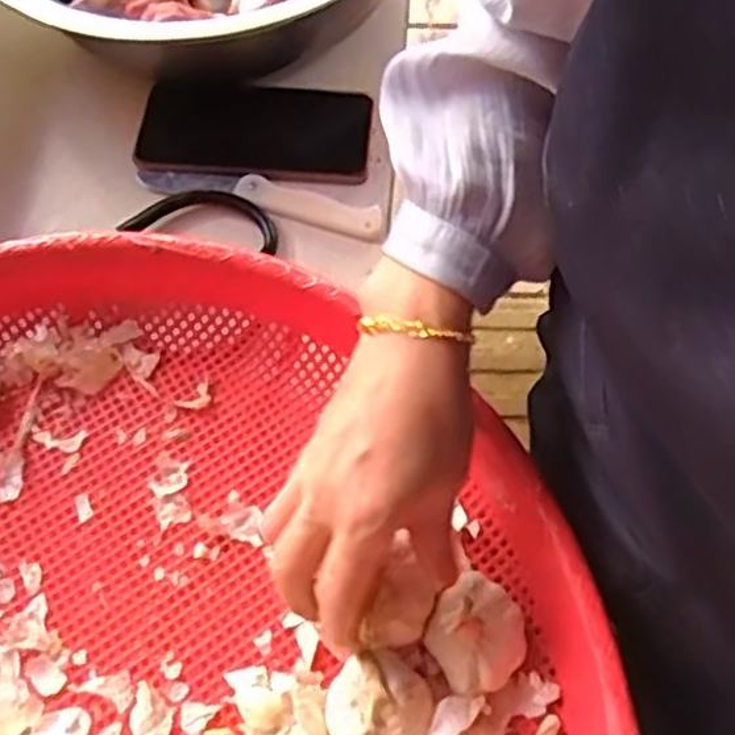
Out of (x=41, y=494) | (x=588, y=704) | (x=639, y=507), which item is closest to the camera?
(x=639, y=507)

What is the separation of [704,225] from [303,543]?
250mm

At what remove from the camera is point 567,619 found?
424 millimetres

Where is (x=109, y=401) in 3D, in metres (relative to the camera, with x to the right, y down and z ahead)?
(-0.148, 0.016, 0.510)

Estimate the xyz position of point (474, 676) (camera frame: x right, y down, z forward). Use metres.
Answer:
(0.052, 0.142, 0.429)

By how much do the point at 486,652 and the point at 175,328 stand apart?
25.2cm

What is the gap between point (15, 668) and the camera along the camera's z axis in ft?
1.520

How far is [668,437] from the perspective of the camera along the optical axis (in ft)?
0.843

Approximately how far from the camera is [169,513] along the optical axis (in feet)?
1.594

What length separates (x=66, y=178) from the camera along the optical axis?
2.046ft

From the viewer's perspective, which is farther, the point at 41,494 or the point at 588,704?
the point at 41,494

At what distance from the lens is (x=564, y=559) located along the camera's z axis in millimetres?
412

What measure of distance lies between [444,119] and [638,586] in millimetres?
228

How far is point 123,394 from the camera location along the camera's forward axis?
511 mm

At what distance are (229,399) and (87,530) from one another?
0.328ft

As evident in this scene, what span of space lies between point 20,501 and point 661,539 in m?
0.336

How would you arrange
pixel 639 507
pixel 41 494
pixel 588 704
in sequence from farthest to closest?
pixel 41 494 > pixel 588 704 > pixel 639 507

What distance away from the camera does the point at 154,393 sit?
511 millimetres

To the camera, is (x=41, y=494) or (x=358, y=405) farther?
(x=41, y=494)

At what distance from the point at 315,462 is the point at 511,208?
146 mm

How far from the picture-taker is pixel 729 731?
394 millimetres

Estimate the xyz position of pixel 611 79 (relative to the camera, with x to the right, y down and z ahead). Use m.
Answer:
(0.064, -0.075, 0.210)
